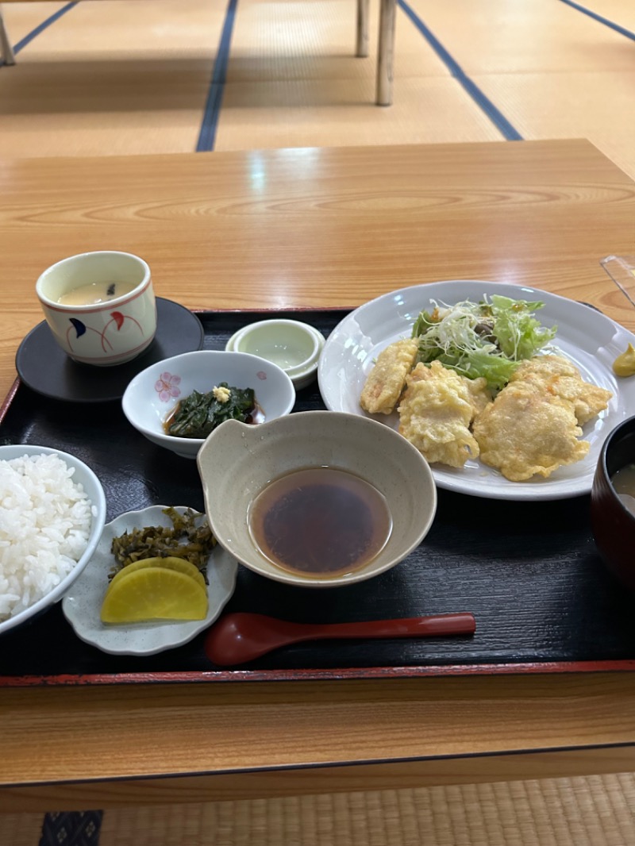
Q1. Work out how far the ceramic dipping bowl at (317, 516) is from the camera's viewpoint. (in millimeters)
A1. 434 millimeters.

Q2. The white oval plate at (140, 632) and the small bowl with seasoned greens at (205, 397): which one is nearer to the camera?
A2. The white oval plate.

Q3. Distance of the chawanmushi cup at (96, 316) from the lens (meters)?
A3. 0.500 meters.

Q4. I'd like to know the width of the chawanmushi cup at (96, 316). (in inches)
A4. 3.1 inches.

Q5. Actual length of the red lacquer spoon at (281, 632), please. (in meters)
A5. 0.131 meters.

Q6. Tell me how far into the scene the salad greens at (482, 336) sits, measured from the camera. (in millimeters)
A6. 553 millimeters.

